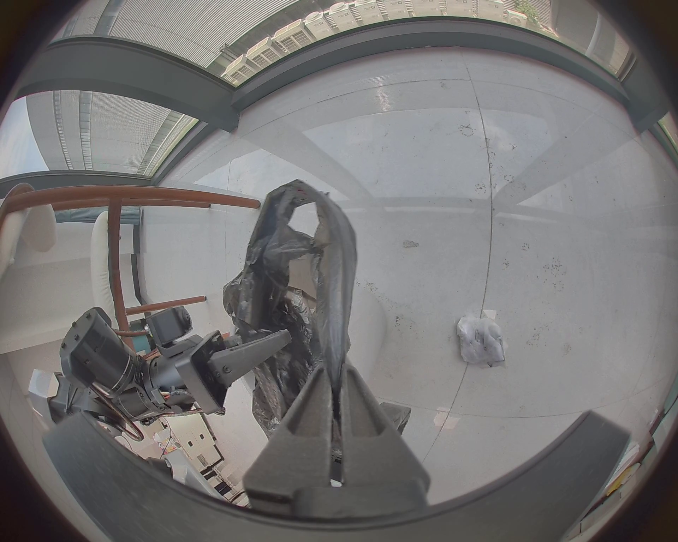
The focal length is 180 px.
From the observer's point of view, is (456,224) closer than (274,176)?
Yes

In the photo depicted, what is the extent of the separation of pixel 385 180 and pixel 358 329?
338 millimetres

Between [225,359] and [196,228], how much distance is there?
86.8 centimetres

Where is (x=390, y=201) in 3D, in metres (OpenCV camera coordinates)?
(0.111, -0.149, 0.367)

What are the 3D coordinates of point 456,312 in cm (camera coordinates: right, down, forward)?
(24.2, 8.4, 33.3)

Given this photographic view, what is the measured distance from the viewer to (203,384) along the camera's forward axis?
11.3cm

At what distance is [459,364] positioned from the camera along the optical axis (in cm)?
33.3

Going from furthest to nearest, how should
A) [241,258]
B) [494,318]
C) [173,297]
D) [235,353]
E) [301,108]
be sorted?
1. [173,297]
2. [241,258]
3. [301,108]
4. [494,318]
5. [235,353]

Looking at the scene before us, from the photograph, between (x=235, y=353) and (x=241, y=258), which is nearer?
(x=235, y=353)

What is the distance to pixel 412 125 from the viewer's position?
0.32 meters

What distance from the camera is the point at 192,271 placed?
78.9 centimetres

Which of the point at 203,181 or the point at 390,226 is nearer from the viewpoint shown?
the point at 390,226

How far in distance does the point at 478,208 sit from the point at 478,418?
0.50m

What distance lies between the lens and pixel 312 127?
0.42 metres

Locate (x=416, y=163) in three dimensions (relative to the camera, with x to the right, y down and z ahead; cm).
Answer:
(16.4, -22.6, 33.3)

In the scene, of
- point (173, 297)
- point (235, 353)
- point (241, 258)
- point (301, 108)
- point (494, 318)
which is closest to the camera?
point (235, 353)

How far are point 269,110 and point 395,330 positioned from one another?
2.540ft

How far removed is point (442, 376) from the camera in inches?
13.81

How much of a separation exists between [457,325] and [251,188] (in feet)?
2.22

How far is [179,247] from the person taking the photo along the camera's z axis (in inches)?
33.33

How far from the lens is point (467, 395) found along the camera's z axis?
1.069 feet

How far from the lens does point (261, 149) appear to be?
1.651 ft

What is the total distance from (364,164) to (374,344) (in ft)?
1.36
